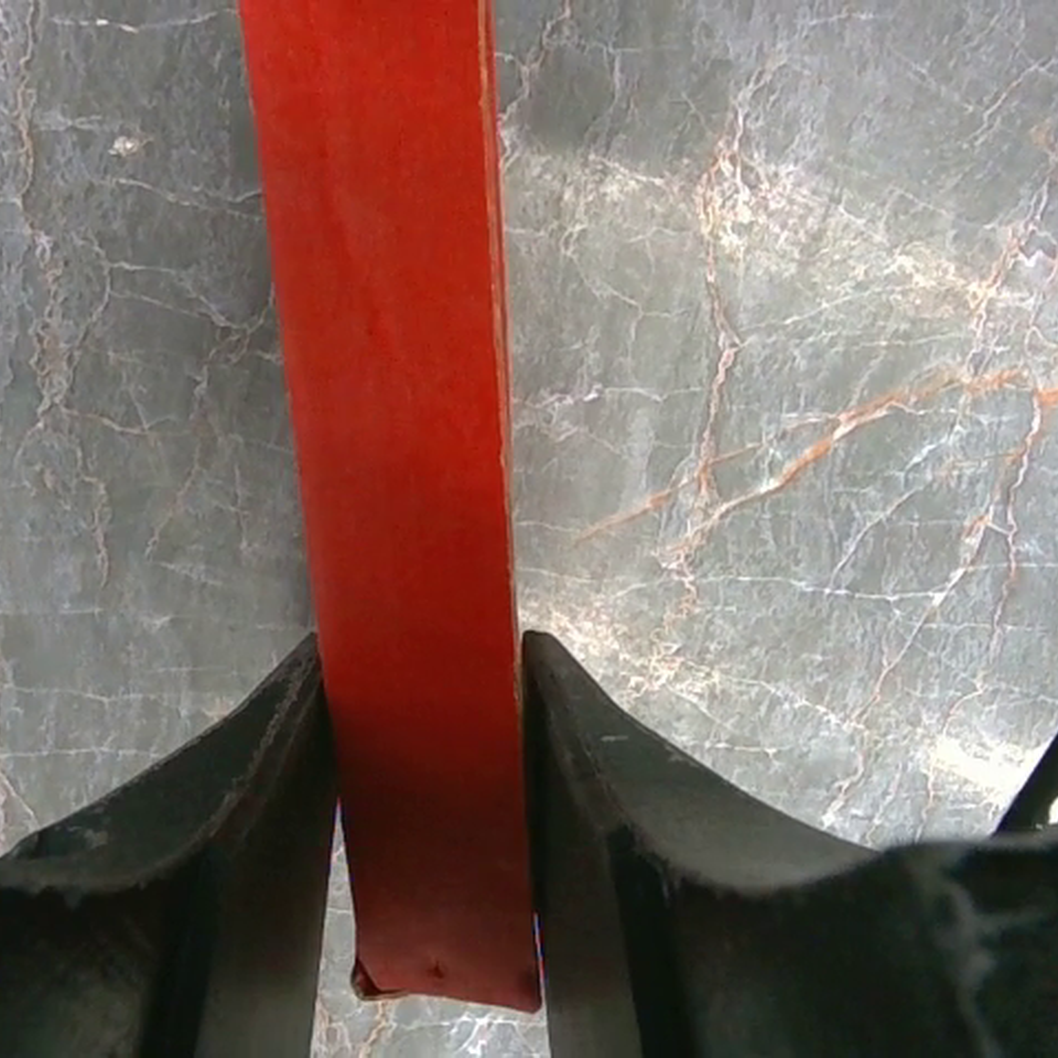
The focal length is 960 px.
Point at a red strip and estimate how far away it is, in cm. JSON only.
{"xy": [369, 67], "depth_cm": 9.4}
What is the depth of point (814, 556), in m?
0.196
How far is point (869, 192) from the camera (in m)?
0.176
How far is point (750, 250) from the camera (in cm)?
17.9
